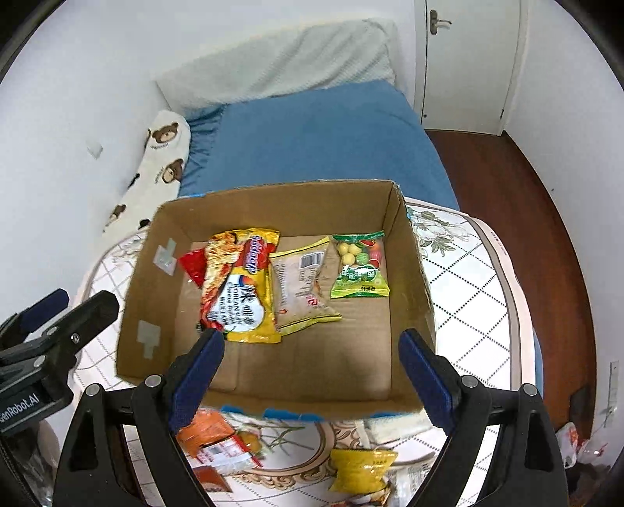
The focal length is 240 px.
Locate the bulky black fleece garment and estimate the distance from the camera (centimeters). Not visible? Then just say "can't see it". can't see it
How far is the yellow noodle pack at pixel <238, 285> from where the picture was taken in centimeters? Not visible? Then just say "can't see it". 29.3 centimetres.
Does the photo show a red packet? Yes.
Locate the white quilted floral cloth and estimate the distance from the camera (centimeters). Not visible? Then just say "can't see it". <468, 304>, 27.4 centimetres
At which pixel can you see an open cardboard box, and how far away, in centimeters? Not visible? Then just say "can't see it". <409, 254>, 23.3 centimetres
